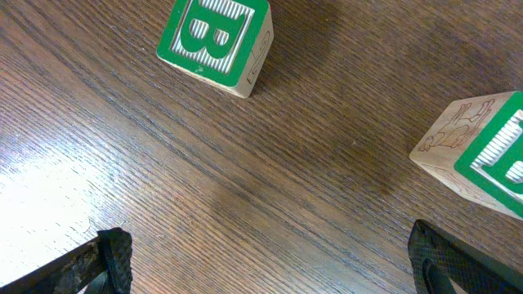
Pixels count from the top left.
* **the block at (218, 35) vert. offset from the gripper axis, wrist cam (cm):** up 6.7
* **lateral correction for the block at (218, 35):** left
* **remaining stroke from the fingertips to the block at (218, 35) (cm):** 2.9
